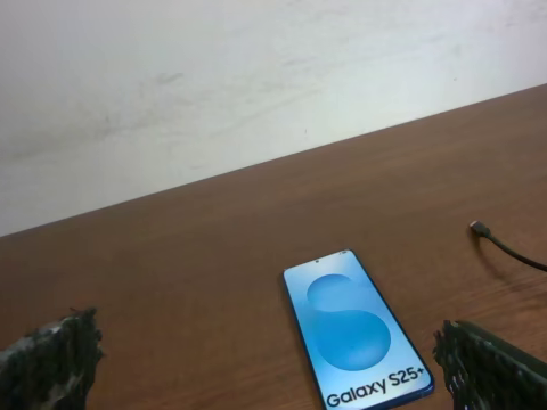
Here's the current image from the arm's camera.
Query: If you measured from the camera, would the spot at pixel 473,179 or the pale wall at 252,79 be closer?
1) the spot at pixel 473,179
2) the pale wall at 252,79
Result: 1)
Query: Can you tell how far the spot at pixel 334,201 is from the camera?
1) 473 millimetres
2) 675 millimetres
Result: 1)
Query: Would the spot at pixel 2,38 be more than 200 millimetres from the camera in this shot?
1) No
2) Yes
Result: 2)
